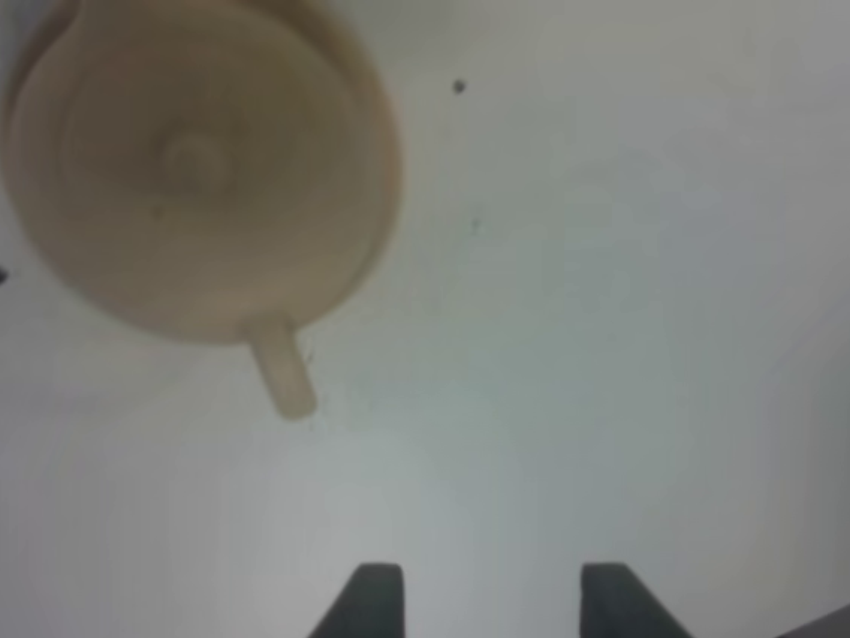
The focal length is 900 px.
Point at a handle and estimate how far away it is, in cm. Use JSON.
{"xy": [270, 336], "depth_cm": 29.3}
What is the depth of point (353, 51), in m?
0.276
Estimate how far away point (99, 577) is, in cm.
30.1
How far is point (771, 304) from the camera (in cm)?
32.9
